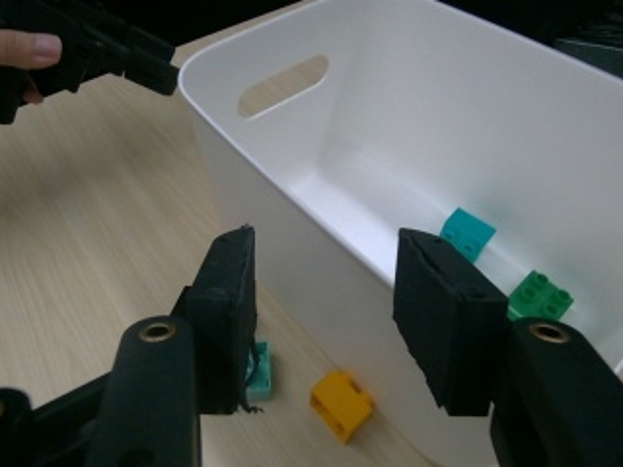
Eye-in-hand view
* **direct distance the yellow toy brick at 341,403–the teal-green brick at 261,372:** 2.1 inches
* **direct distance the surface at 546,141–the light wooden table at 74,263:** 13.7 inches
* **direct distance the surface at 316,139–the teal toy brick at 466,232:** 5.7 inches
* **direct distance the white plastic bin at 423,117–the green toy brick at 542,292:** 6.0 inches
* **direct distance the surface at 612,302–the surface at 622,135:** 4.3 inches
* **direct distance the surface at 187,90–the surface at 573,179:** 9.4 inches
* **depth reading for the yellow toy brick at 341,403:** 9.4 inches
* **the light wooden table at 74,263 range from camera:** 12.7 inches
